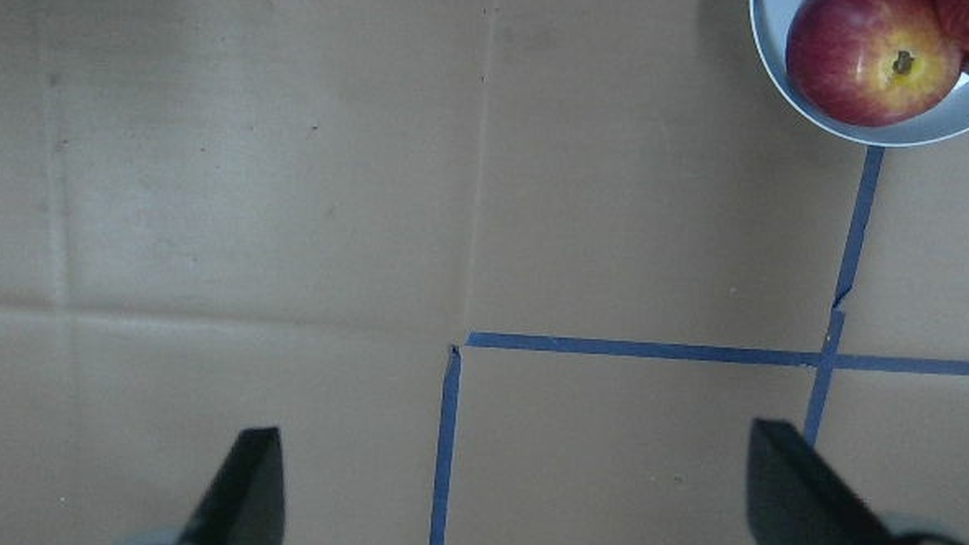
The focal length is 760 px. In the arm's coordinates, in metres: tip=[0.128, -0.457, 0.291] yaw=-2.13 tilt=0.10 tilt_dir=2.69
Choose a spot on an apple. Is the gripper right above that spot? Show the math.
Apple: pixel (872, 60)
Spot straight below the gripper: (472, 165)
Offset right in the picture ≈ 0.190 m
Offset up in the picture ≈ 0.061 m
Picture right, in the arm's axes = (cos(yaw), sin(yaw)) = (cos(-2.13), sin(-2.13)) = (-0.531, -0.848)
Picture up, in the arm's axes = (-sin(yaw), cos(yaw)) = (0.848, -0.531)
Move = offset right × picture right + offset up × picture up = 0.190 × (-0.531, -0.848) + 0.061 × (0.848, -0.531) = (-0.049, -0.194) m
Target = tip + move = (0.128, -0.457) + (-0.049, -0.194) = (0.079, -0.651) m
Distance to move = √((-0.049)² + (-0.194)²) = 0.200 m
Lined up (within 0.02 m)? 0.200 ≥ 0.02, so no
